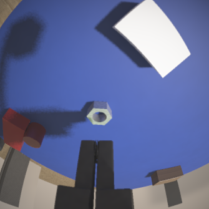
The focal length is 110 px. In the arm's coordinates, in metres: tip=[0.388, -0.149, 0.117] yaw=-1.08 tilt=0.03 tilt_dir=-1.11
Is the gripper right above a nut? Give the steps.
Nut: at (97, 117)
Going straight down, the gripper lands at: (98, 113)
Gap right in the image ≈ -0.001 m
Gap up in the image ≈ -0.003 m
Image right, in the arm's axes = (cos(yaw), sin(yaw)) = (cos(-1.08), sin(-1.08)) = (0.471, -0.882)
Image up, in the arm's axes = (-sin(yaw), cos(yaw)) = (0.882, 0.471)
Move = gap right × image right + gap up × image up = -0.001 × (0.471, -0.882) + (-0.003) × (0.882, 0.471) = (-0.003, -0.001) m
Target = tip + move = (0.388, -0.149) + (-0.003, -0.001) = (0.385, -0.150) m
Length of the move = √((-0.003)² + (-0.001)²) = 0.003 m
Lined up (within 0.02 m)? 0.003 < 0.02, so yes
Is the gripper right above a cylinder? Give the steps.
Cylinder: at (34, 135)
Going straight down, the gripper lands at: (98, 113)
Gap right in the image ≈ -0.095 m
Gap up in the image ≈ -0.021 m
Image right, in the arm's axes = (cos(yaw), sin(yaw)) = (cos(-1.08), sin(-1.08)) = (0.471, -0.882)
Image up, in the arm's axes = (-sin(yaw), cos(yaw)) = (0.882, 0.471)
Move = gap right × image right + gap up × image up = -0.095 × (0.471, -0.882) + (-0.021) × (0.882, 0.471) = (-0.063, 0.074) m
Target = tip + move = (0.388, -0.149) + (-0.063, 0.074) = (0.325, -0.075) m
Length of the move = √((-0.063)² + 0.074²) = 0.097 m
Lined up (within 0.02 m)? 0.097 ≥ 0.02, so no
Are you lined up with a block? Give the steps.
Block: at (153, 36)
Going straight down, the gripper lands at: (98, 113)
Gap right in the image ≈ 0.043 m
Gap up in the image ≈ 0.095 m
Image right, in the arm's axes = (cos(yaw), sin(yaw)) = (cos(-1.08), sin(-1.08)) = (0.471, -0.882)
Image up, in the arm's axes = (-sin(yaw), cos(yaw)) = (0.882, 0.471)
Move = gap right × image right + gap up × image up = 0.043 × (0.471, -0.882) + 0.095 × (0.882, 0.471) = (0.104, 0.007) m
Target = tip + move = (0.388, -0.149) + (0.104, 0.007) = (0.492, -0.142) m
Length of the move = √(0.104² + 0.007²) = 0.104 m
Lined up (within 0.02 m)? 0.104 ≥ 0.02, so no
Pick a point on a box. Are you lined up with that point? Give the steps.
Box: at (166, 175)
Going straight down, the gripper lands at: (98, 113)
Gap right in the image ≈ 0.205 m
Gap up in the image ≈ -0.255 m
Image right, in the arm's axes = (cos(yaw), sin(yaw)) = (cos(-1.08), sin(-1.08)) = (0.471, -0.882)
Image up, in the arm's axes = (-sin(yaw), cos(yaw)) = (0.882, 0.471)
Move = gap right × image right + gap up × image up = 0.205 × (0.471, -0.882) + (-0.255) × (0.882, 0.471) = (-0.128, -0.301) m
Target = tip + move = (0.388, -0.149) + (-0.128, -0.301) = (0.260, -0.450) m
Length of the move = √((-0.128)² + (-0.301)²) = 0.327 m
Lined up (within 0.02 m)? 0.327 ≥ 0.02, so no
